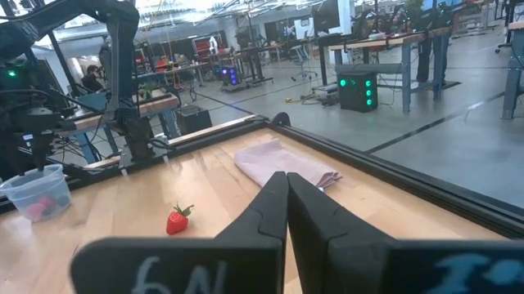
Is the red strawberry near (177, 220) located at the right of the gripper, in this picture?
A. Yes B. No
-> B
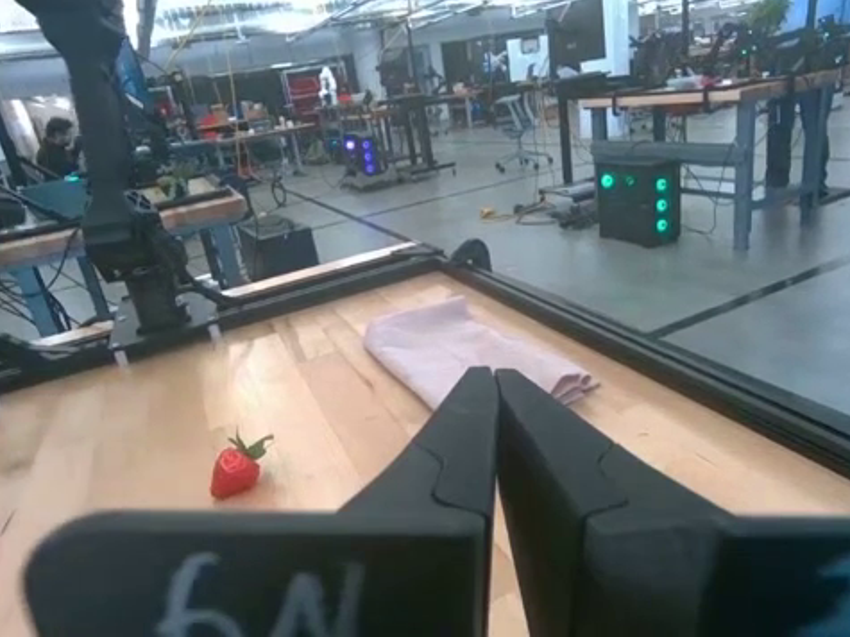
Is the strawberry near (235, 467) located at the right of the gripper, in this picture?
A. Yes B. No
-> B
